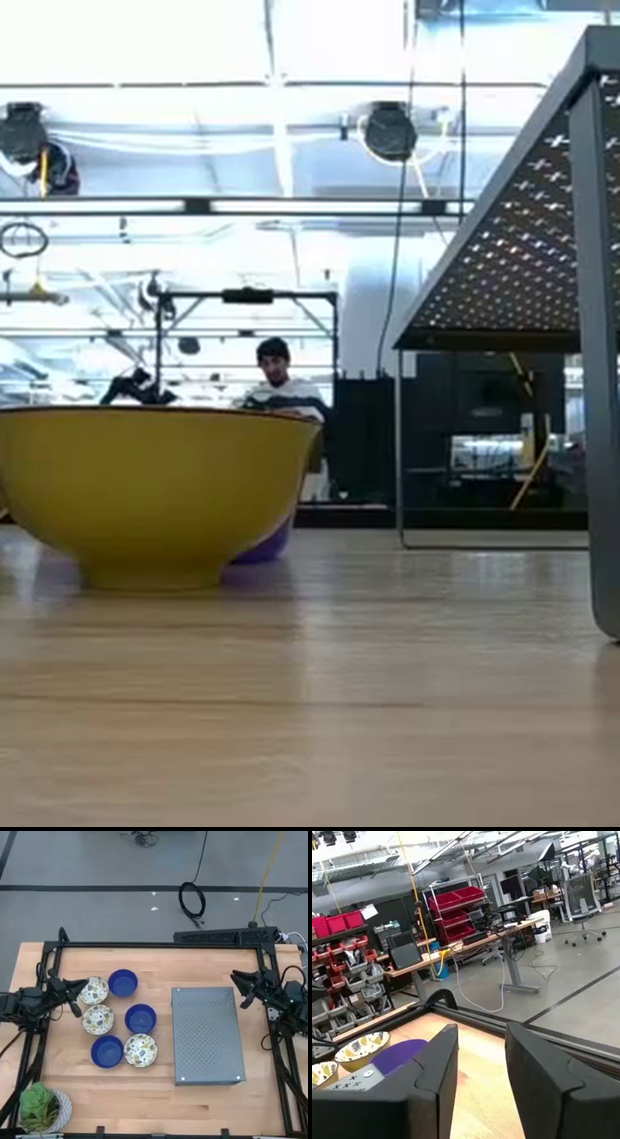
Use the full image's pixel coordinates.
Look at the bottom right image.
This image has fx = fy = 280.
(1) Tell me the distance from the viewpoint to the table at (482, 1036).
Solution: 2 feet.
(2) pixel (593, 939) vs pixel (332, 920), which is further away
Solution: Pixel (593, 939).
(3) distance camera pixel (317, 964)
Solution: 7 feet.
